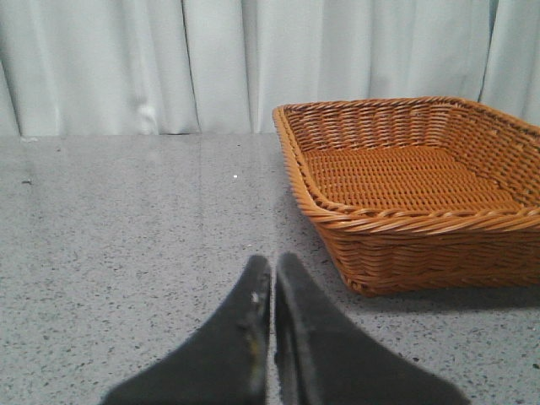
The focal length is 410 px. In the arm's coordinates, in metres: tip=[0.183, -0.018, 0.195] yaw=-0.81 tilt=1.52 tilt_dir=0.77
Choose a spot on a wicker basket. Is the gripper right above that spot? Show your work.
Wicker basket: pixel (405, 219)
Going straight down, the gripper lands: below the image
Error right in the image ~ 0.071 m
Error up in the image ~ 0.095 m
Image right, in the arm's axes = (cos(yaw), sin(yaw)) = (cos(-0.81), sin(-0.81)) = (0.689, -0.724)
Image up, in the arm's axes = (-sin(yaw), cos(yaw)) = (0.724, 0.689)
Move = error right * image right + error up * image up = 0.071 * (0.689, -0.724) + 0.095 * (0.724, 0.689) = (0.118, 0.014) m
Goal = tip + move = (0.183, -0.018) + (0.118, 0.014) = (0.301, -0.004) m
Length of the move = sqrt(0.118**2 + 0.014**2) = 0.119 m
Lined up (within 0.02 m)? 0.119 >= 0.02, so no
